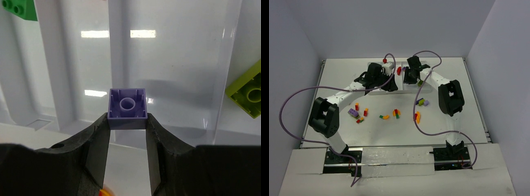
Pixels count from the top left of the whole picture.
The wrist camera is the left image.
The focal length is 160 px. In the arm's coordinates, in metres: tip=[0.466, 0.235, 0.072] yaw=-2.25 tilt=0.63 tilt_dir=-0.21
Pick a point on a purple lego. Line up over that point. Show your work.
Purple lego: at (127, 107)
Going straight down, the gripper lands at: (127, 117)
Error right in the picture: about 0.000 m
Error up in the picture: about 0.010 m
Picture right, in the arm's axes = (cos(yaw), sin(yaw)) = (cos(-2.25), sin(-2.25)) = (-0.628, -0.778)
Picture up, in the arm's axes = (-sin(yaw), cos(yaw)) = (0.778, -0.628)
Move = error right * picture right + error up * picture up = 0.000 * (-0.628, -0.778) + 0.010 * (0.778, -0.628) = (0.008, -0.006) m
Goal = tip + move = (0.466, 0.235) + (0.008, -0.006) = (0.474, 0.229) m
Length of the move = sqrt(0.008^2 + (-0.006)^2) = 0.010 m
Lined up to begin with (within 0.02 m)? 0.010 < 0.02, so yes
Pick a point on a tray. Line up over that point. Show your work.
Tray: at (171, 61)
Going straight down, the gripper lands at: (127, 117)
Error right in the picture: about 0.031 m
Error up in the picture: about 0.047 m
Picture right, in the arm's axes = (cos(yaw), sin(yaw)) = (cos(-2.25), sin(-2.25)) = (-0.628, -0.778)
Picture up, in the arm's axes = (-sin(yaw), cos(yaw)) = (0.778, -0.628)
Move = error right * picture right + error up * picture up = 0.031 * (-0.628, -0.778) + 0.047 * (0.778, -0.628) = (0.017, -0.054) m
Goal = tip + move = (0.466, 0.235) + (0.017, -0.054) = (0.483, 0.181) m
Length of the move = sqrt(0.017^2 + (-0.054)^2) = 0.057 m
Lined up to begin with (within 0.02 m)? 0.057 >= 0.02, so no
